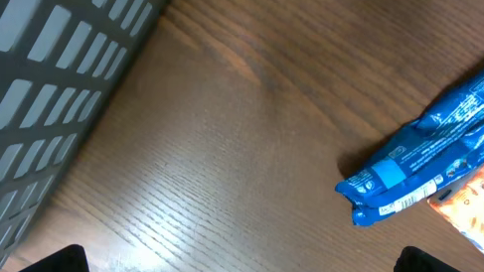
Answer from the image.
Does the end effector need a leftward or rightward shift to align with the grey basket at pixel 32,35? left
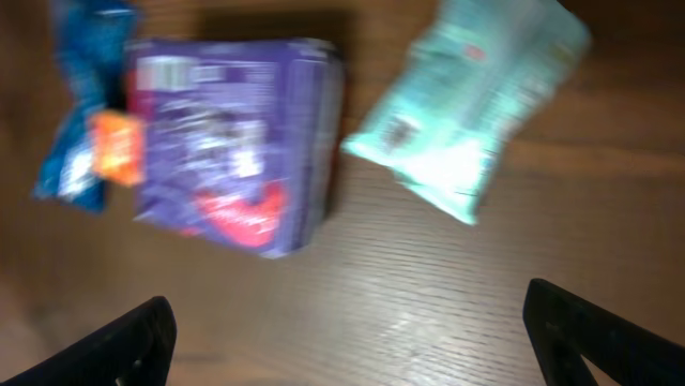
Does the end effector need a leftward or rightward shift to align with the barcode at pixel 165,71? left
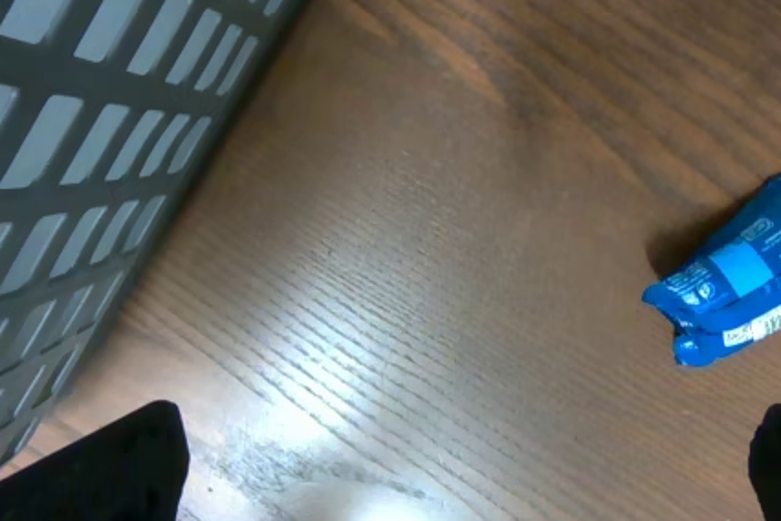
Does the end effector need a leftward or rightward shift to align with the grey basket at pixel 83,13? left
